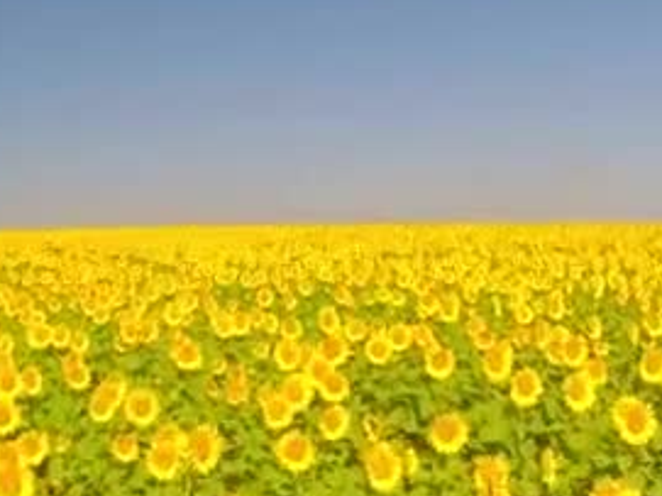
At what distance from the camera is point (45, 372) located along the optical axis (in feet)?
39.3

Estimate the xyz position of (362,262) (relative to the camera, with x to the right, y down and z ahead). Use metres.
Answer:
(0.58, 0.27, 24.71)

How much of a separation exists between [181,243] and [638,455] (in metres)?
29.9

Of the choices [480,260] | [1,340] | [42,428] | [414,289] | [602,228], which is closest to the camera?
[42,428]

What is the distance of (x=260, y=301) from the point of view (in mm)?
16551

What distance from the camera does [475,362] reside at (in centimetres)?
1164

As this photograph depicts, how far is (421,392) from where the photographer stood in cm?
1060

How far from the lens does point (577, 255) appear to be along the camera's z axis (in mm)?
27971

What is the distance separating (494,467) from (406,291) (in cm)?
1230

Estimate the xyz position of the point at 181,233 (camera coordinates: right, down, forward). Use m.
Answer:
(-5.02, -0.49, 46.07)

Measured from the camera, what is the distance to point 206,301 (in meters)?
16.4

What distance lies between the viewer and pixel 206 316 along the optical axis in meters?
15.1

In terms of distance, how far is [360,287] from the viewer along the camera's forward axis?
18.8 m

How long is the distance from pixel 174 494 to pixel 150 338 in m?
5.37

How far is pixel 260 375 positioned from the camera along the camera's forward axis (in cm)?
1134

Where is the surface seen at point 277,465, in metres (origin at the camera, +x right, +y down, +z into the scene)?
(-0.31, 1.26, 7.82)

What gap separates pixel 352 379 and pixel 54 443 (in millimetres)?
3462

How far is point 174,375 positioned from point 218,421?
2.18m

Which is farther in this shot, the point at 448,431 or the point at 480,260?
the point at 480,260

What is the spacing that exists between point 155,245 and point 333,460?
2967 cm

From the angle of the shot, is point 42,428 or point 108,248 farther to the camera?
point 108,248

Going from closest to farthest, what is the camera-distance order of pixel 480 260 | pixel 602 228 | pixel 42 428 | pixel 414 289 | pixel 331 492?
1. pixel 331 492
2. pixel 42 428
3. pixel 414 289
4. pixel 480 260
5. pixel 602 228

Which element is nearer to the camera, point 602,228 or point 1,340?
point 1,340
